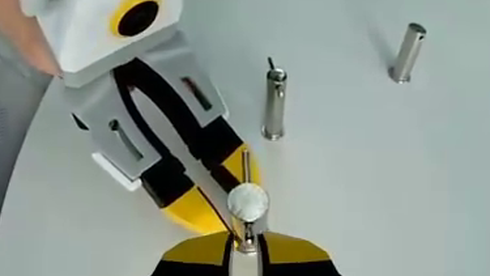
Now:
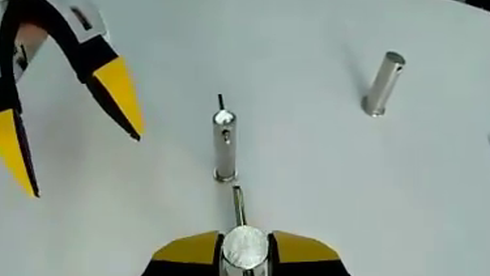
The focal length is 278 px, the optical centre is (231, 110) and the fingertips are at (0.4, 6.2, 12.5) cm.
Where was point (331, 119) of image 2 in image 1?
[361, 86]
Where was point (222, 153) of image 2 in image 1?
[273, 109]
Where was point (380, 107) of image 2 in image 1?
[406, 75]
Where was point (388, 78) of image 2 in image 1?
[412, 47]
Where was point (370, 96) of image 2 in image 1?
[396, 66]
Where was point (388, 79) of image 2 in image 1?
[411, 48]
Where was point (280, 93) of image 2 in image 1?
[314, 63]
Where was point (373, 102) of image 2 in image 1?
[399, 71]
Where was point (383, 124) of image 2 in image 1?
[409, 91]
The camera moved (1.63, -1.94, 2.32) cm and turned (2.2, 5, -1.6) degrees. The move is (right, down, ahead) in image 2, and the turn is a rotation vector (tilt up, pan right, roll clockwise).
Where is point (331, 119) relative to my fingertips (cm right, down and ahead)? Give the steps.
In image 1: (361, 86)
Lens distortion: too large to triangulate
Estimated depth ≈ 24.2 cm
Right of the camera ≈ 9.1 cm
Down from the camera ≈ 0.8 cm
From the fingertips = (right, down, depth) - fingertips = (9.1, 0.8, 24.2) - (0.4, 6.2, 12.5) = (8.7, -5.4, 11.7) cm
Between the fingers? no
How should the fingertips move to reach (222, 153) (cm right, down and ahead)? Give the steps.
In image 1: (273, 109)
Lens distortion: small
Corrected for the turn = (273, 109) rotated by (-2.2, -5, 1.6) degrees = (248, 120)
Parallax in y = 120 - 153 = -33 px
Pixels from centre = 120 - 110 = 10 px
Depth = (focal length × move down - pixels from centre × move ahead) / parallax = (278 × (-1.94) - 10 × 2.32) / (-33) = (-539.32 - 23.2) / (-33) = -562.52 / (-33) = 17.0 cm
Right of the camera = (x - centre x) × depth / focal length = (222 - 231) × 17.0 / 278 = -0.6 cm
Down from the camera = (y - centre y) × depth / focal length = (153 - 110) × 17.0 / 278 = 2.6 cm
From the fingertips = (right, down, depth) - fingertips = (-0.6, 2.6, 17.0) - (0.4, 6.2, 12.5) = (-1.0, -3.6, 4.5) cm
Between the fingers? no
